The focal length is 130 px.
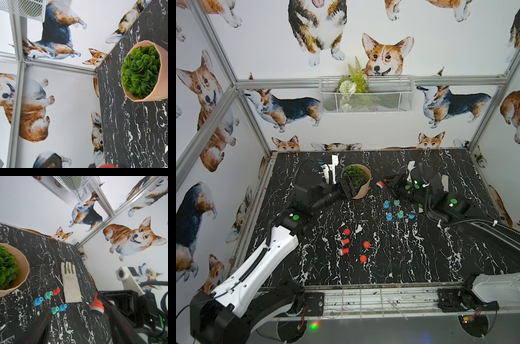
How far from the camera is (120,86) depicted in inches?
22.13

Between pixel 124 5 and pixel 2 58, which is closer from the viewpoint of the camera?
pixel 124 5

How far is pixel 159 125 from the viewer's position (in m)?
0.340

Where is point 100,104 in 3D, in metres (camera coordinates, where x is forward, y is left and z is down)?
(0.724, -0.099, 0.112)

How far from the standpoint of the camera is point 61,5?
50.7cm

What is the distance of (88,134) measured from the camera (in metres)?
0.718

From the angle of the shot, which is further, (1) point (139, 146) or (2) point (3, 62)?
(2) point (3, 62)

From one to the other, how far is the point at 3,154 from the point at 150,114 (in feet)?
1.984

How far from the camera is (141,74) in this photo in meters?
0.287

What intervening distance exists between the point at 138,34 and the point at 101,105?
1.295 feet

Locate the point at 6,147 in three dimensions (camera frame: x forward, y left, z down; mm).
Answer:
(597, 315, 250)

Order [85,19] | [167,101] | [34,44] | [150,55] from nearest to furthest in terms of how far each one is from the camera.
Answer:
1. [150,55]
2. [167,101]
3. [85,19]
4. [34,44]

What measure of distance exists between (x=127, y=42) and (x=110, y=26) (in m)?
0.101

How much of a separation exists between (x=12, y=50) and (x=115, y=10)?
1.663 feet

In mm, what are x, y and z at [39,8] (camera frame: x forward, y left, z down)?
(377, 106, -179)

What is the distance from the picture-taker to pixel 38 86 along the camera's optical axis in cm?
73.1

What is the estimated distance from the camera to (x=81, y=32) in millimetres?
606

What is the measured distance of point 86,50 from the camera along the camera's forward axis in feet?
2.335

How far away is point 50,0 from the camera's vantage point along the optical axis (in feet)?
1.621

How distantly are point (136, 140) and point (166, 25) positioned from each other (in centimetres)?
37.0

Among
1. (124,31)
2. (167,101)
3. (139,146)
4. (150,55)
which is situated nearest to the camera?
(150,55)

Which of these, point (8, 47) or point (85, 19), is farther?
point (8, 47)

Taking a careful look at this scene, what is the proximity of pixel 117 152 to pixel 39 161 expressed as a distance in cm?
35.4
